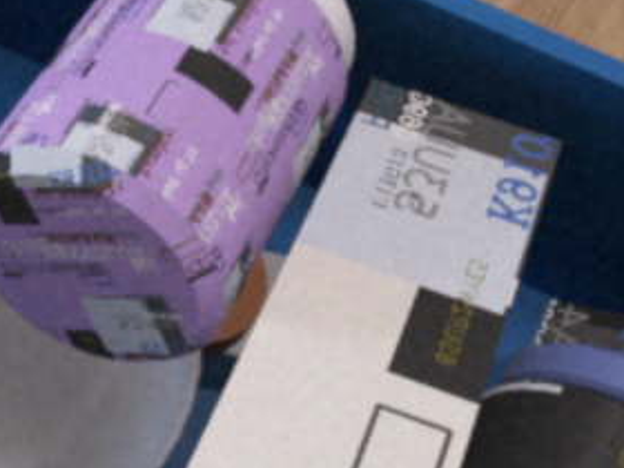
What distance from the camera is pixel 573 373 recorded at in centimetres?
52.0

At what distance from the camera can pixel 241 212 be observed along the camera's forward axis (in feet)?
1.585

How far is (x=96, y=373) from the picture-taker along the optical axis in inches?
23.66

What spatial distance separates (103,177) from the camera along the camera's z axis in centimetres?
45.8
